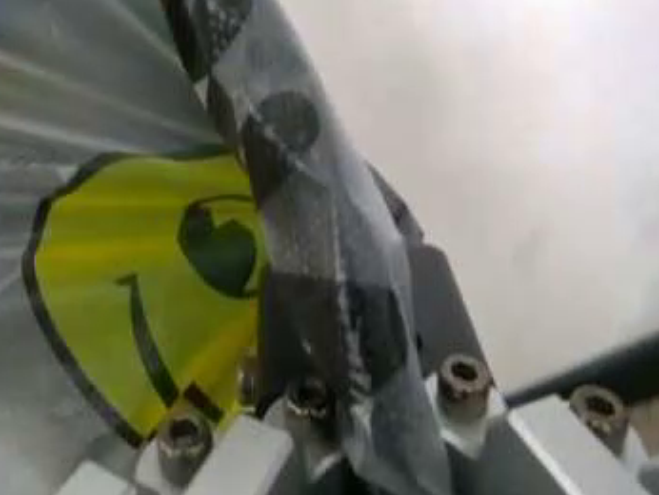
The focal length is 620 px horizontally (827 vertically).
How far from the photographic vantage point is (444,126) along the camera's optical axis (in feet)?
1.435

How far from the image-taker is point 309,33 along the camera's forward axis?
1.282 feet

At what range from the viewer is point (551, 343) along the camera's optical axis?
532 millimetres

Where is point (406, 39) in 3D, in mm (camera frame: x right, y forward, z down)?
(50, 408, -103)

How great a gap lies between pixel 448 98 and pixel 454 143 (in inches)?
1.05

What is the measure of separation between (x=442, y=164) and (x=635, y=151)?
156 millimetres

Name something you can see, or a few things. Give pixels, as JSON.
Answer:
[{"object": "smiley", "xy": [138, 294]}]

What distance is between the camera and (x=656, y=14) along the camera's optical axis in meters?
0.450

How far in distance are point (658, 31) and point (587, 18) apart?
0.193ft

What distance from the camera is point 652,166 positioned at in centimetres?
49.5

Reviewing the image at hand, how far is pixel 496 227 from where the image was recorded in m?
0.477

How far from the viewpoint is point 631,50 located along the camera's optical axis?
17.87 inches

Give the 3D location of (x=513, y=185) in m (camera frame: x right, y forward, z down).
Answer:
(0.134, 0.469, -0.035)

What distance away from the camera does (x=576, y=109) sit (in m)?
0.460

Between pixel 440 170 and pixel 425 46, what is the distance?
0.229 feet
